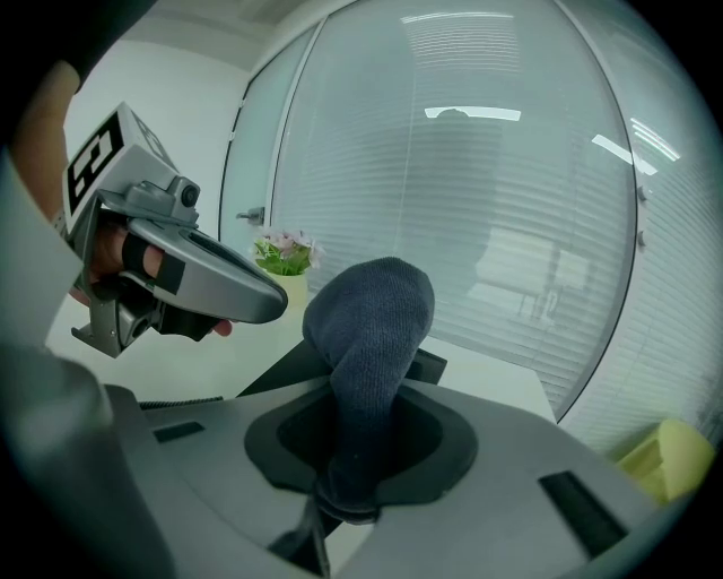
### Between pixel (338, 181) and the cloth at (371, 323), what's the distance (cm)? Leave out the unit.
50.4

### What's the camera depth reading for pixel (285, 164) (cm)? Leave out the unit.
56.3

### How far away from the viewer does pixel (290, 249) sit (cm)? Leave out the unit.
40.8

